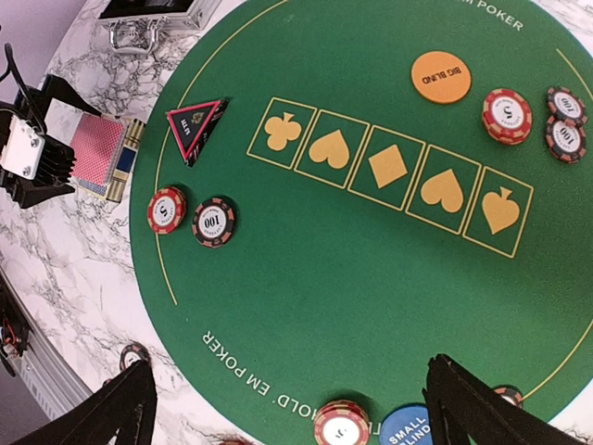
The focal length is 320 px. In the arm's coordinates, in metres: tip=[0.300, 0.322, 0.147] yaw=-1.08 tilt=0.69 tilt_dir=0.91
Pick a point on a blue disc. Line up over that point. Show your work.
Blue disc: pixel (407, 428)
Spot straight below the gripper: (350, 321)
Offset right in the image ~ 0.045 m
Offset up in the image ~ -0.084 m
Image right, in the arm's axes = (cos(yaw), sin(yaw)) = (cos(-1.08), sin(-1.08)) = (0.471, -0.882)
Image up, in the arm's axes = (-sin(yaw), cos(yaw)) = (0.882, 0.471)
Move = offset right * image right + offset up * image up = 0.045 * (0.471, -0.882) + (-0.084) * (0.882, 0.471) = (-0.053, -0.079) m
Goal = tip + move = (0.300, 0.322) + (-0.053, -0.079) = (0.247, 0.243) m
Length of the move = sqrt((-0.053)**2 + (-0.079)**2) = 0.095 m
Lined up already (within 0.02 m)? 0.095 >= 0.02, so no
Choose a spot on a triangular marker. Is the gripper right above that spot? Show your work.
Triangular marker: pixel (195, 127)
Spot straight below the gripper: (350, 321)
Offset right in the image ~ -0.129 m
Offset up in the image ~ 0.164 m
Image right, in the arm's axes = (cos(yaw), sin(yaw)) = (cos(-1.08), sin(-1.08)) = (0.471, -0.882)
Image up, in the arm's axes = (-sin(yaw), cos(yaw)) = (0.882, 0.471)
Move = offset right * image right + offset up * image up = -0.129 * (0.471, -0.882) + 0.164 * (0.882, 0.471) = (0.084, 0.191) m
Goal = tip + move = (0.300, 0.322) + (0.084, 0.191) = (0.384, 0.513) m
Length of the move = sqrt(0.084**2 + 0.191**2) = 0.209 m
Lined up (within 0.02 m)? 0.209 >= 0.02, so no
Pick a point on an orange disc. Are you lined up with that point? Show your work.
Orange disc: pixel (442, 76)
Spot straight below the gripper: (350, 321)
Offset right in the image ~ 0.086 m
Offset up in the image ~ 0.183 m
Image right, in the arm's axes = (cos(yaw), sin(yaw)) = (cos(-1.08), sin(-1.08)) = (0.471, -0.882)
Image up, in the arm's axes = (-sin(yaw), cos(yaw)) = (0.882, 0.471)
Move = offset right * image right + offset up * image up = 0.086 * (0.471, -0.882) + 0.183 * (0.882, 0.471) = (0.202, 0.010) m
Goal = tip + move = (0.300, 0.322) + (0.202, 0.010) = (0.502, 0.332) m
Length of the move = sqrt(0.202**2 + 0.010**2) = 0.202 m
Lined up (within 0.02 m)? 0.202 >= 0.02, so no
